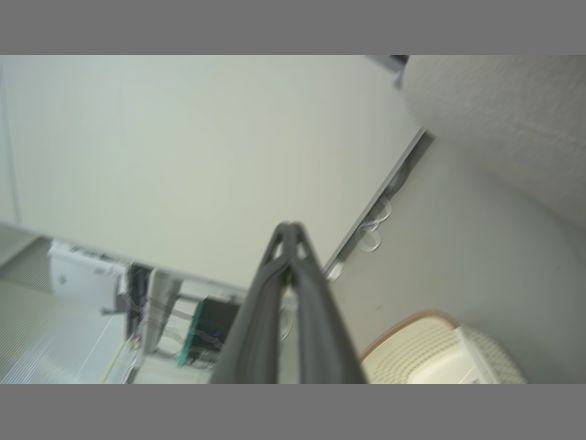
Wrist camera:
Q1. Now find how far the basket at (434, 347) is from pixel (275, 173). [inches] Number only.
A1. 24.2

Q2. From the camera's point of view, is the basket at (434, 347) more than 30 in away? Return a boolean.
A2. false

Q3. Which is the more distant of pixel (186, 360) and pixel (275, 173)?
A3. pixel (186, 360)

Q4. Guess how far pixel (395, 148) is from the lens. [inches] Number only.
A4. 27.8

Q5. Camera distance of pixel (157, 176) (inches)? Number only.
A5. 28.2

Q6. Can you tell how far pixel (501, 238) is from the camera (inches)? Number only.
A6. 17.5

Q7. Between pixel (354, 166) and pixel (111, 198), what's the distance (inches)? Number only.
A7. 32.7

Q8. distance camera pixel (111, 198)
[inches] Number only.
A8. 29.4

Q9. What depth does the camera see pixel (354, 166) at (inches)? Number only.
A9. 28.8

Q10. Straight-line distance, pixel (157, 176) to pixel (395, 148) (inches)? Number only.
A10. 30.4

